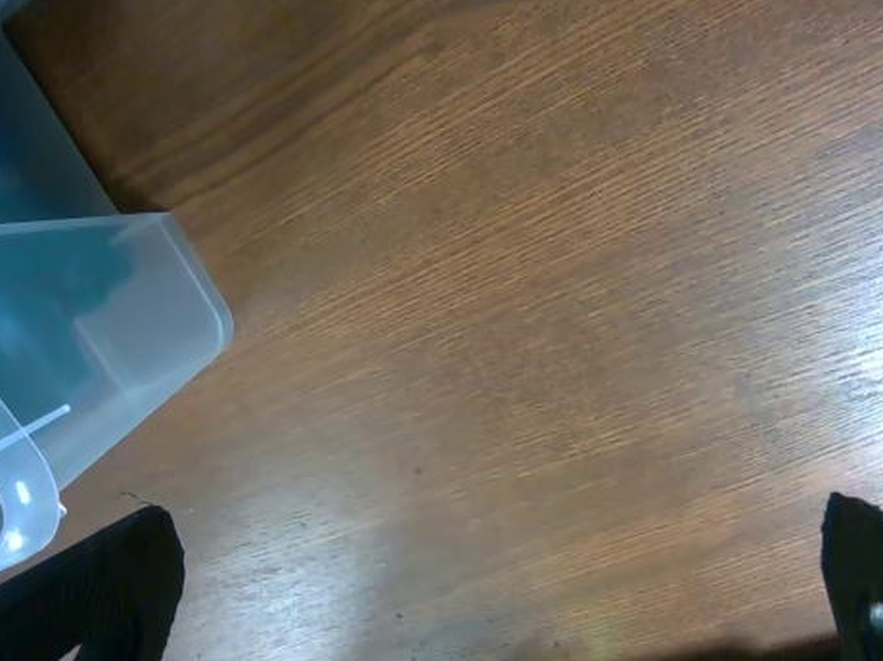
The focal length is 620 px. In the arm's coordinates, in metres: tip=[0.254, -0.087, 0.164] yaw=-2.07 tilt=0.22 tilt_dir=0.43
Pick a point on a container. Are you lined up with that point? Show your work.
Container: at (48, 315)
Going straight down, the gripper lands at: (553, 275)
Offset right in the picture ~ -0.193 m
Offset up in the picture ~ -0.010 m
Picture right, in the arm's axes = (cos(yaw), sin(yaw)) = (cos(-2.07), sin(-2.07)) = (-0.479, -0.878)
Picture up, in the arm's axes = (-sin(yaw), cos(yaw)) = (0.878, -0.479)
Move = offset right * picture right + offset up * picture up = -0.193 * (-0.479, -0.878) + (-0.010) * (0.878, -0.479) = (0.084, 0.174) m
Target = tip + move = (0.254, -0.087) + (0.084, 0.174) = (0.338, 0.087) m
Length of the move = sqrt(0.084**2 + 0.174**2) = 0.193 m
Lined up (within 0.02 m)? 0.193 >= 0.02, so no
